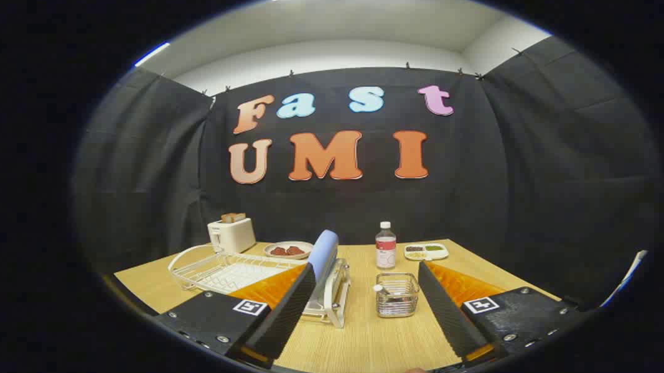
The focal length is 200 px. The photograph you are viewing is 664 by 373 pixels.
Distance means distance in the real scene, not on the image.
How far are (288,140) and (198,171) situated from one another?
2.058ft

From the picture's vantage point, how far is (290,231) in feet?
3.06

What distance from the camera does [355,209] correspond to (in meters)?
0.87

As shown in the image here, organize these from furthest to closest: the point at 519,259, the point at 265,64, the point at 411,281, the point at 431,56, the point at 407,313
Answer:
1. the point at 265,64
2. the point at 431,56
3. the point at 519,259
4. the point at 411,281
5. the point at 407,313

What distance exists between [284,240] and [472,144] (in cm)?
104.4

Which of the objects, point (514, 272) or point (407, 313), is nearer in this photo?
point (407, 313)

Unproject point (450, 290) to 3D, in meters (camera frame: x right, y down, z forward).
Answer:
(0.063, 0.065, 0.084)

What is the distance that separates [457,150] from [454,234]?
44.7 cm

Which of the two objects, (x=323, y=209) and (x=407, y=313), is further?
(x=323, y=209)

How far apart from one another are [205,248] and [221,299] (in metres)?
0.93

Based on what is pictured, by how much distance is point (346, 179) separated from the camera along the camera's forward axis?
88.5 centimetres

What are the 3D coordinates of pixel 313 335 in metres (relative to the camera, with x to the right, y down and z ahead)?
(-0.044, 0.287, 0.256)

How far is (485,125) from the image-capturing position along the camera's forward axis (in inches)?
29.53

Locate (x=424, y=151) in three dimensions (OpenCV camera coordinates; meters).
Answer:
(0.404, -0.184, 0.823)

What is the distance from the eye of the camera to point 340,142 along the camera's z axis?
89.7 centimetres

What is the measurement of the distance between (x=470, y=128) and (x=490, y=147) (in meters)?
0.14

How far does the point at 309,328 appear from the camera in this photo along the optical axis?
0.28 meters

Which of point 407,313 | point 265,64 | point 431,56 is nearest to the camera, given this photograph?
point 407,313

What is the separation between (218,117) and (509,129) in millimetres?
1624

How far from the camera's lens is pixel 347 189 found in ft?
2.90

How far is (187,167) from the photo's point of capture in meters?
1.00

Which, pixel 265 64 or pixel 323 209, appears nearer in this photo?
pixel 323 209

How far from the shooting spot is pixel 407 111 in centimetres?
84.6
